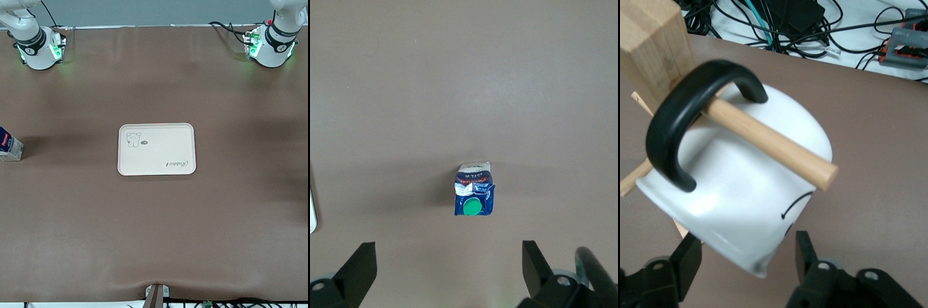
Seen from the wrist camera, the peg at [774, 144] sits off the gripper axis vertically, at 7.3 cm up.
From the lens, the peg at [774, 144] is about 9.4 cm away.
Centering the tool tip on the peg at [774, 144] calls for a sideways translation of 1.5 cm right.
